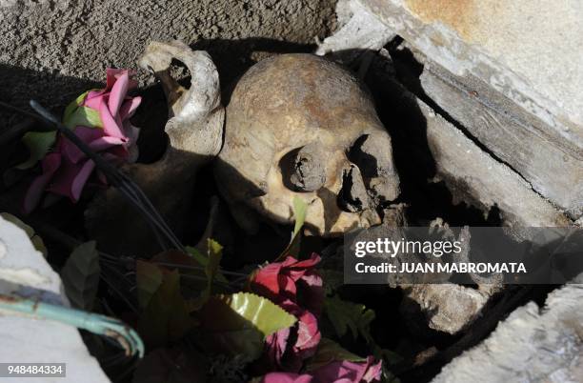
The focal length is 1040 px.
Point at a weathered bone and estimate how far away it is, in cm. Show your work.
Pixel: (177, 157)
Edges: (124, 251), (208, 54)
Size in the image = √((208 − 124)² + (251 − 54)²) = 214 px
Physical size ≈ 17.9 cm
Distance from the camera = focal length × physical size ÷ size in the image = 1040 × 17.9 ÷ 214 = 87.0 cm
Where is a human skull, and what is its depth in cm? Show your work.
Pixel: (305, 148)
Edges: (240, 79), (379, 222)
Size in the image = √((379 − 240)² + (222 − 79)²) = 199 px
Physical size ≈ 16.7 cm
Distance from the camera = focal length × physical size ÷ size in the image = 1040 × 16.7 ÷ 199 = 87.3 cm
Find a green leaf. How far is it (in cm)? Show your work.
Pixel: (241, 323)
Edges: (201, 328), (294, 317)
Size in the image = √((294 − 201)² + (328 − 317)²) = 94 px
Physical size ≈ 6.3 cm
Distance from the camera = focal length × physical size ÷ size in the image = 1040 × 6.3 ÷ 94 = 69.7 cm
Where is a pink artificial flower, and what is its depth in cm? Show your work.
Pixel: (99, 139)
Edges: (29, 211), (135, 84)
Size in the image = √((135 − 29)² + (211 − 84)²) = 165 px
Physical size ≈ 13.3 cm
Distance from the camera = focal length × physical size ÷ size in the image = 1040 × 13.3 ÷ 165 = 83.8 cm
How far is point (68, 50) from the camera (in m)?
0.851
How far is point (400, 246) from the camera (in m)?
0.871
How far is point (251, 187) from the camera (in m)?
0.899
